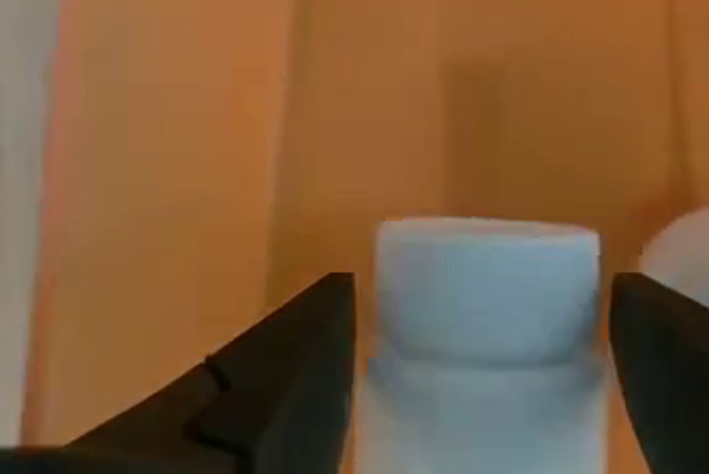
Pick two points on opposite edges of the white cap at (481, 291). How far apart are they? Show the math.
Physical span ≈ 3.3 cm
Edges: (378, 286), (596, 297)
Span in the image = √((596 − 378)² + (297 − 286)²) = 218 px
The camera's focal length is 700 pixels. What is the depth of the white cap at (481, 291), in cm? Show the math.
Depth = focal length × physical span / span in the image = 700 × 3.3 / 218 = 10.6 cm
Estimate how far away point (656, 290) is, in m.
0.097
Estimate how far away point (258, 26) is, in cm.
13.7
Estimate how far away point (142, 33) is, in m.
0.137
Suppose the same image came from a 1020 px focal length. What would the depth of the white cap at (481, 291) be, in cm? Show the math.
Depth = focal length × physical span / span in the image = 1020 × 3.3 / 218 = 15.4 cm
